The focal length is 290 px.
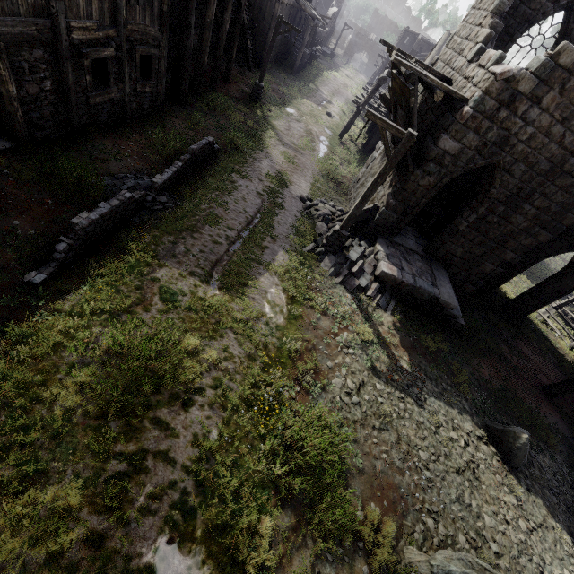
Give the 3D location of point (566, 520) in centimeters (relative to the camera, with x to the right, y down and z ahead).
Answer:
(743, 621, 763)

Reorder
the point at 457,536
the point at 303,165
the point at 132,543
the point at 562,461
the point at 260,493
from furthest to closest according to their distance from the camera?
the point at 303,165, the point at 562,461, the point at 457,536, the point at 260,493, the point at 132,543

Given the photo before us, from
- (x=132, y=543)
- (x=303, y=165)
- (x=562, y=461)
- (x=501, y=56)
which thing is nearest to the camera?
(x=132, y=543)

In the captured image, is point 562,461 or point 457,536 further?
point 562,461

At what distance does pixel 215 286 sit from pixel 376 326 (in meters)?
5.33

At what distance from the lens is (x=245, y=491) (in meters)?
4.69

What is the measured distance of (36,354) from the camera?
183 inches

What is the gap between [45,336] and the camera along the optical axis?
484cm

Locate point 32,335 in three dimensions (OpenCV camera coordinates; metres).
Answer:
(-4.27, 0.82, 4.82)

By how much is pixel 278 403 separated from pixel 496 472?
6.40 meters

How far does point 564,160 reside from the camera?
900 centimetres

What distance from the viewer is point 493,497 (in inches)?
275

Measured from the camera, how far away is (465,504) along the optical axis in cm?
645

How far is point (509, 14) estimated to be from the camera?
10750mm

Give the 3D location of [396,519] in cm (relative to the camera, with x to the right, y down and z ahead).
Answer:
(211, 447, 551)

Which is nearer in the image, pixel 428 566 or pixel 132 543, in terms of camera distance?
pixel 132 543

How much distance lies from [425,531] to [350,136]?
26.4 m

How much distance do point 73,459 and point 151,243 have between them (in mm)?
4925

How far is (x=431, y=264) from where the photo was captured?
39.5 feet

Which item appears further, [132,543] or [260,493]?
[260,493]

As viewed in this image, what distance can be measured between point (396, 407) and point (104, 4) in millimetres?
13788

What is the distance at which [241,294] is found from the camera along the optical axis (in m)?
7.55

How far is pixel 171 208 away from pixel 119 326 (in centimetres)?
454
